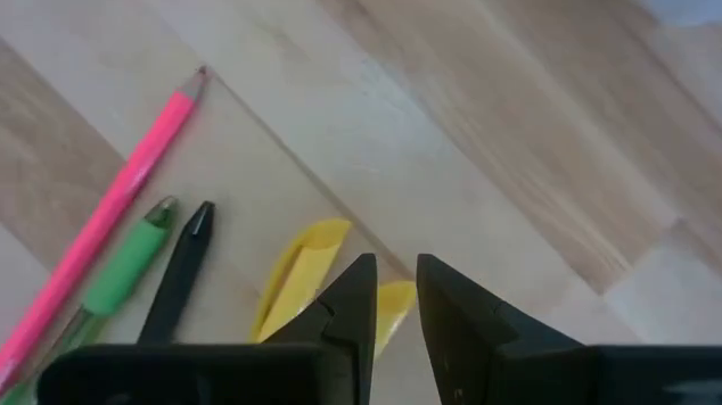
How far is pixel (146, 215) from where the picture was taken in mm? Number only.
122
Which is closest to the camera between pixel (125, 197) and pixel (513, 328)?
pixel (513, 328)
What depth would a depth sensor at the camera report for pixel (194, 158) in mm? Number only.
130
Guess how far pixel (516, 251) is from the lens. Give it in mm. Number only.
135
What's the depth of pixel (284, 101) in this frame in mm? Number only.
131
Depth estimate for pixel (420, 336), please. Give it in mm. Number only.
134
